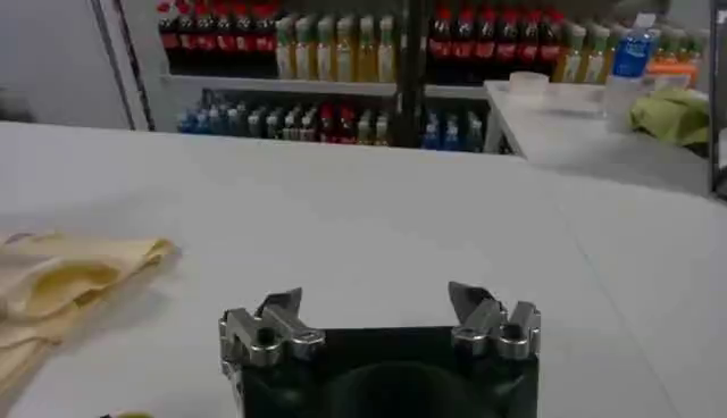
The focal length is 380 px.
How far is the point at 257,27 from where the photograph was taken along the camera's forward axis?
1.292 metres

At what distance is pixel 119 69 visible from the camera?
2.021m

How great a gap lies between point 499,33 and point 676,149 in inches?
28.60

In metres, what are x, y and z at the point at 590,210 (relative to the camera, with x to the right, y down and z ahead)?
(0.292, -0.007, 0.491)

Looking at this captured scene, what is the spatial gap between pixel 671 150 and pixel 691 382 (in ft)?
1.841

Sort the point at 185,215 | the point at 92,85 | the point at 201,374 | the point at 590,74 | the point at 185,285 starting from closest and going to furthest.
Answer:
the point at 201,374, the point at 185,285, the point at 185,215, the point at 590,74, the point at 92,85

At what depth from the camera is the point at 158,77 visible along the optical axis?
1.391m

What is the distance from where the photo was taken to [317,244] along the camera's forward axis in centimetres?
41.5

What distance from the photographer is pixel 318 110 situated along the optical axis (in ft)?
4.869

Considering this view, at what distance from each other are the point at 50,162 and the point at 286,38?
36.19 inches

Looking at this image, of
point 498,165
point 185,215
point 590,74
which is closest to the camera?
point 185,215

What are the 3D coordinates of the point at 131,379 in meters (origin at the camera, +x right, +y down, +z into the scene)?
(-0.173, 0.119, 0.272)

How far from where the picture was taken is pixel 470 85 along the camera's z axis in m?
1.263

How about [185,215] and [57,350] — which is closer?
[57,350]

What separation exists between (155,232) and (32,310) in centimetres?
13.7

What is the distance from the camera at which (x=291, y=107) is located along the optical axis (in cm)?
157.0

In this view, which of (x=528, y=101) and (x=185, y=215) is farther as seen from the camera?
(x=528, y=101)

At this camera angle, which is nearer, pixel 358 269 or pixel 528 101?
pixel 358 269

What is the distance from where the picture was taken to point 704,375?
11.26 inches

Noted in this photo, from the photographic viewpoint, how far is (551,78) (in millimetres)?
1269

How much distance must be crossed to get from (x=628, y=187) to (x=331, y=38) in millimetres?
1067

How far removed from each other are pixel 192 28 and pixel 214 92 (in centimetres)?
34.4

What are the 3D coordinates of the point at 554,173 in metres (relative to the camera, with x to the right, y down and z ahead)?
(0.291, -0.067, 0.584)
